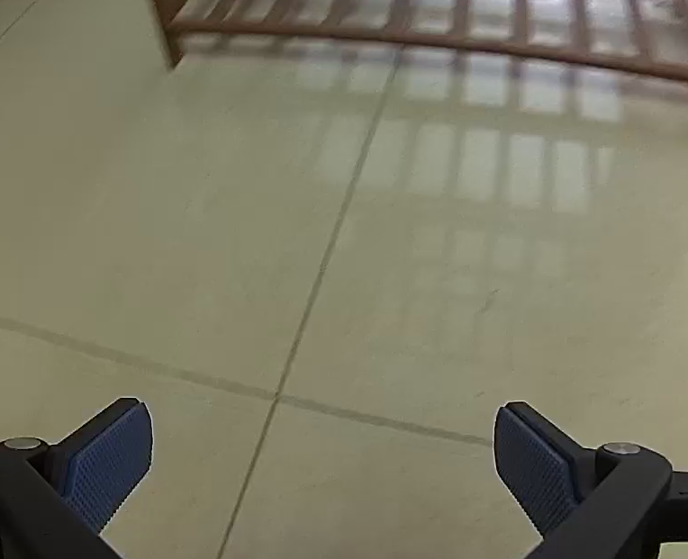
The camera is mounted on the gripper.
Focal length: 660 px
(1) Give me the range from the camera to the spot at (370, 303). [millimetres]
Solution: About 553mm.
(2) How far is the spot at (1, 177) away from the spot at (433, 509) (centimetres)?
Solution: About 57.3cm.
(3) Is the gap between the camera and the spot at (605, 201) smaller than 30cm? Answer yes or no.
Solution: No.
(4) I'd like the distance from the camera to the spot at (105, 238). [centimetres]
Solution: About 61.4cm.
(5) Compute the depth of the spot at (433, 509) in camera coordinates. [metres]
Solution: About 0.448m.
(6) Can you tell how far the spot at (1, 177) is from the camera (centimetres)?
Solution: About 67.9cm.
